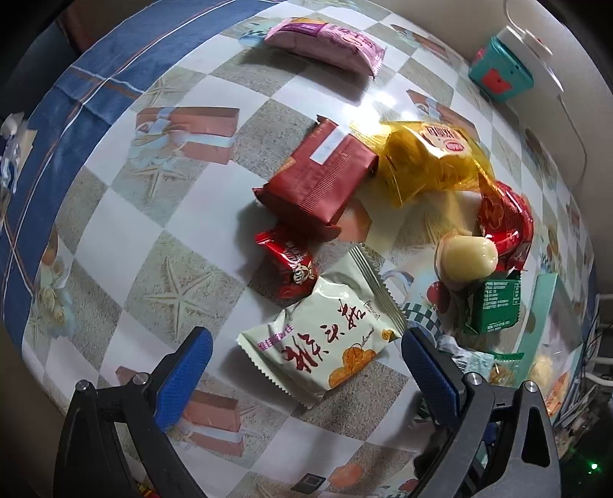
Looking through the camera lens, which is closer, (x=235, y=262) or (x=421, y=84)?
(x=235, y=262)

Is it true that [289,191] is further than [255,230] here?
No

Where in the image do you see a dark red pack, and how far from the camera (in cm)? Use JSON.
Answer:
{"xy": [322, 176], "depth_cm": 11.7}

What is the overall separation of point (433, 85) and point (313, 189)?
215 millimetres

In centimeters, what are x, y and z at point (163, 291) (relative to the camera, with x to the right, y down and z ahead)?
(-8.7, 1.7, 12.5)

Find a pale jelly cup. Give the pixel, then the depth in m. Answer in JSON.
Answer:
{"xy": [467, 257], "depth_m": 0.132}

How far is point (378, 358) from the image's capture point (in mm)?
143

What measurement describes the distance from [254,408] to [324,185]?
139mm

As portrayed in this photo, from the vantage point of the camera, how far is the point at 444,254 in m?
0.153

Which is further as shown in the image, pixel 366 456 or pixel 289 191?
pixel 366 456

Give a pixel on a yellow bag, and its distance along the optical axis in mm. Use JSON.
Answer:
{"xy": [429, 161], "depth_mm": 116}

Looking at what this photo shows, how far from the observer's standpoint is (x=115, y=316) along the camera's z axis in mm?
117

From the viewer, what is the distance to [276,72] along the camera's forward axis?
0.146 meters

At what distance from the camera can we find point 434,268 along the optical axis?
6.05 inches

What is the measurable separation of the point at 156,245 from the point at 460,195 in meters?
0.233

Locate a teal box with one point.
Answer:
[498, 73]

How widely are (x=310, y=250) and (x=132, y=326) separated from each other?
12.8 centimetres

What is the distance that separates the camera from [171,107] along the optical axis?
0.132 m

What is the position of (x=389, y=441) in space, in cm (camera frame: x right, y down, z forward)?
(6.6, 14.1, 13.9)

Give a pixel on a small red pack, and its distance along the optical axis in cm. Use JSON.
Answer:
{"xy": [291, 264], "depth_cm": 12.4}

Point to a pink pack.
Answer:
(326, 42)

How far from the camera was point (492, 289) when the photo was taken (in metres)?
0.132

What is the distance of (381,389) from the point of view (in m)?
0.141
